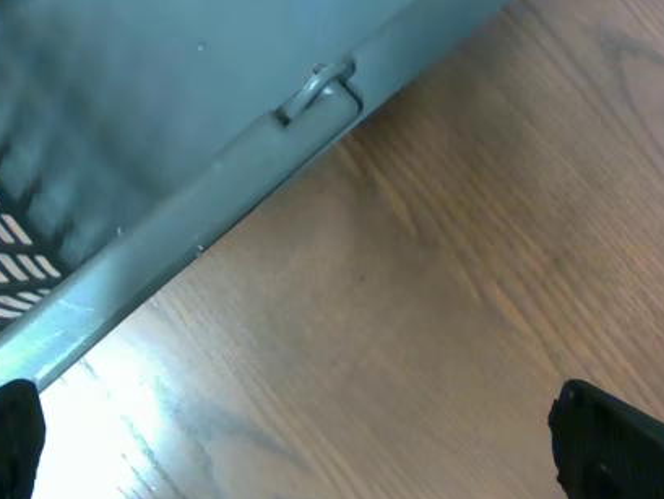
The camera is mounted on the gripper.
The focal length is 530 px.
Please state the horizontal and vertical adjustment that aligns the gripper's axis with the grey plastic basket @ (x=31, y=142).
7.5 in left, 1.6 in down
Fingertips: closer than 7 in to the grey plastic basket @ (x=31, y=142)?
no
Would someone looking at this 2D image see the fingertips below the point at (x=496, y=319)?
yes
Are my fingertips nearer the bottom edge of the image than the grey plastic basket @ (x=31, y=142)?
yes
